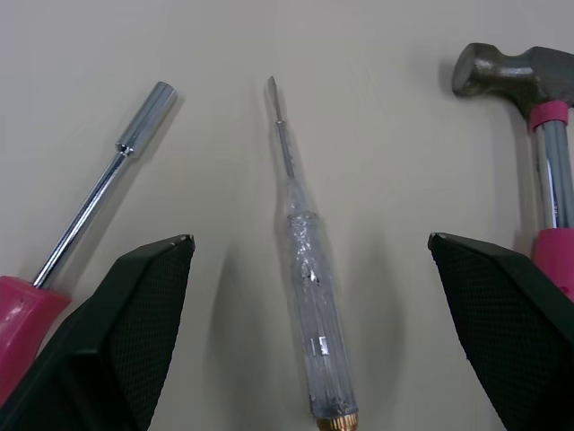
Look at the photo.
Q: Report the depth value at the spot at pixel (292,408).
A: approx. 10 centimetres
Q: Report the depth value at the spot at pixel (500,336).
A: approx. 7 centimetres
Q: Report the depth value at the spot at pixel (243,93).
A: approx. 14 centimetres
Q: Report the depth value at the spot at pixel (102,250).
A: approx. 12 centimetres
